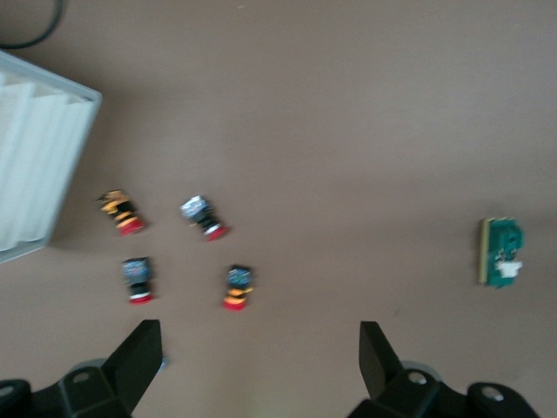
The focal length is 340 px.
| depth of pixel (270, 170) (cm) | 58.5 |
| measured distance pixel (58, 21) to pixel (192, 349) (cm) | 60.2 |
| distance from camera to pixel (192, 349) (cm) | 63.2 |
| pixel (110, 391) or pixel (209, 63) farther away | pixel (209, 63) |
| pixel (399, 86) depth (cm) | 57.2 |
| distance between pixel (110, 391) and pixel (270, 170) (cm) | 50.2 |
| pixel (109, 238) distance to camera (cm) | 59.4 |
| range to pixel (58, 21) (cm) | 53.6 |
